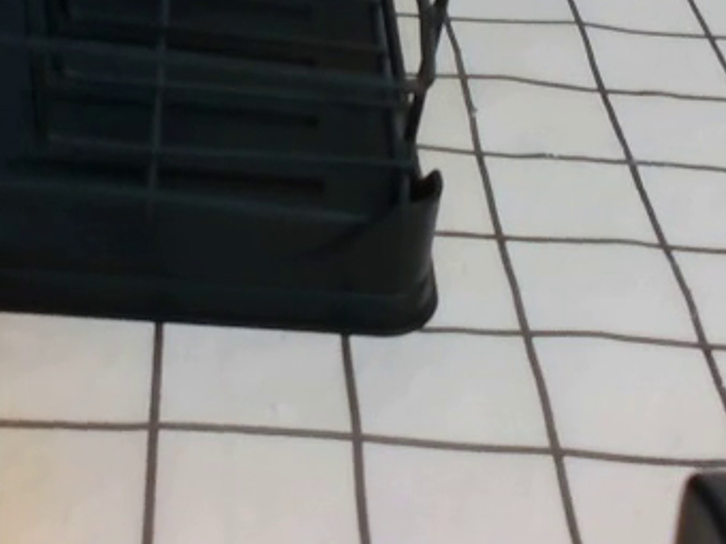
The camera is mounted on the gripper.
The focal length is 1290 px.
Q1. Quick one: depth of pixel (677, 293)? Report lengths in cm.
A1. approx. 39.7 centimeters

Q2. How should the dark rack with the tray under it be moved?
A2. Support the tray from below and keep it level so that the wire part and the tray stay together.

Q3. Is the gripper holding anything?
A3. No, nothing can be seen in its grip.

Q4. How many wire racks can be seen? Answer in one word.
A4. One

